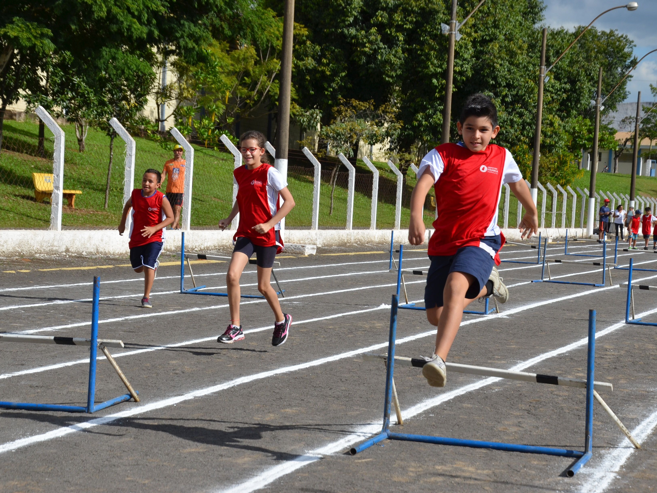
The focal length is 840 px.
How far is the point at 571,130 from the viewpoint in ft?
157

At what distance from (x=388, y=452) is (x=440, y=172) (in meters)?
1.63

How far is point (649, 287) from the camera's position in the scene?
411 inches

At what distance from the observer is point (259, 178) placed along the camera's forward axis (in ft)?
24.7

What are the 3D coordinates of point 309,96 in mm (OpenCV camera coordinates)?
(-945, -7522, 42056)

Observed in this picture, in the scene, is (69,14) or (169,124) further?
(169,124)

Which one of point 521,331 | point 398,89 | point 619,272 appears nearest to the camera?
point 521,331

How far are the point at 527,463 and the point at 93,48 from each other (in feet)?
67.1

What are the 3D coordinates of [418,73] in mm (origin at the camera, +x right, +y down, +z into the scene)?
(4410, -8489, 40862)

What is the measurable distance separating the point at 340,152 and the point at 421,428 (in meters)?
28.2

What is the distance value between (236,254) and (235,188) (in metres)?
13.3

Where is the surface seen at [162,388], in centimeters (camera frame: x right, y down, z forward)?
(-115, 99, 583)

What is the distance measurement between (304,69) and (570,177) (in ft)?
83.7

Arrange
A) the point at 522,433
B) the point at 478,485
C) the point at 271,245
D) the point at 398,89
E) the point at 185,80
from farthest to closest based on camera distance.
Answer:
the point at 398,89, the point at 185,80, the point at 271,245, the point at 522,433, the point at 478,485

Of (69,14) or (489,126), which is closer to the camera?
(489,126)

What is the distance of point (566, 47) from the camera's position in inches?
1975

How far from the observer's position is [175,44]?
978 inches

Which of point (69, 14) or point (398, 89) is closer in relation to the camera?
point (69, 14)

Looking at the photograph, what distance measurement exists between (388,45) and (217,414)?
37323 mm

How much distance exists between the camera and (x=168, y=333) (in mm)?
8211

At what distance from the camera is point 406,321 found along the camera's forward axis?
980 centimetres

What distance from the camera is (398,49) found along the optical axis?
39975mm

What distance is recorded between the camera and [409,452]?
448 cm
